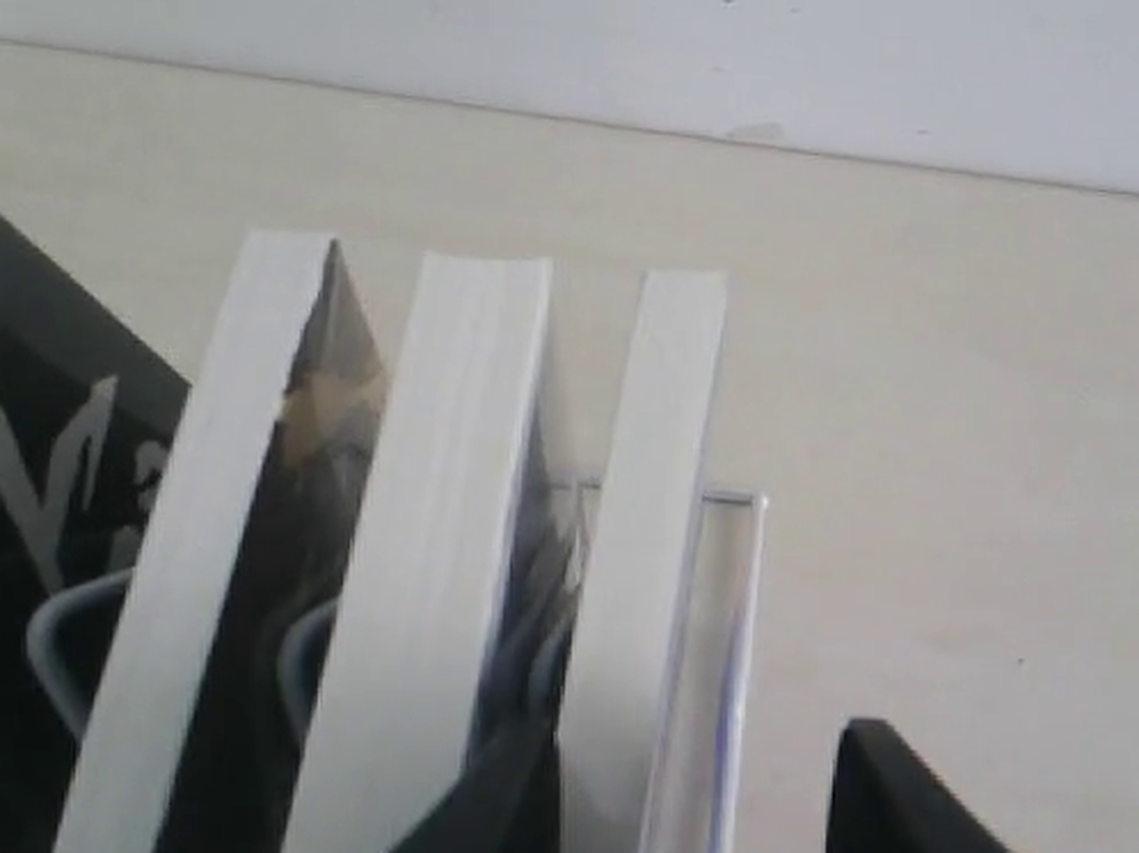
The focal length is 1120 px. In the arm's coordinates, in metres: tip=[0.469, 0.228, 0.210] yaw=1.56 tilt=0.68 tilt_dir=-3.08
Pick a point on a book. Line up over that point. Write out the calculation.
Book: at (81, 401)
Going straight down, the gripper lands at: (725, 846)
Offset right in the picture ≈ -0.105 m
Offset up in the picture ≈ 0.065 m
Picture right, in the arm's axes = (cos(yaw), sin(yaw)) = (cos(1.56), sin(1.56)) = (0.011, 1.000)
Picture up, in the arm's axes = (-sin(yaw), cos(yaw)) = (-1.000, 0.011)
Move = offset right * picture right + offset up * picture up = -0.105 * (0.011, 1.000) + 0.065 * (-1.000, 0.011) = (-0.066, -0.104) m
New position = tip + move = (0.469, 0.228) + (-0.066, -0.104) = (0.403, 0.124) m
Length of the move = sqrt((-0.066)^2 + (-0.104)^2) = 0.123 m
Already lined up (within 0.02 m)? 0.123 >= 0.02, so no
